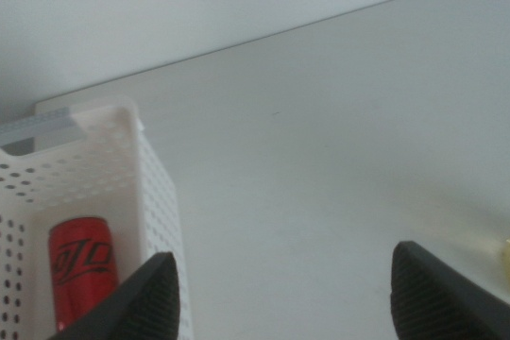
Check: the can lies to the left of the end effector?
yes
Check: the dustbin lies to the left of the end effector?
yes
How far is it, along the gripper's heading, from the fingertips to the can?
Approx. 22.5 cm.
How far must I push the gripper forward so the fingertips line up with the dustbin?
20.9 cm along the approach axis.
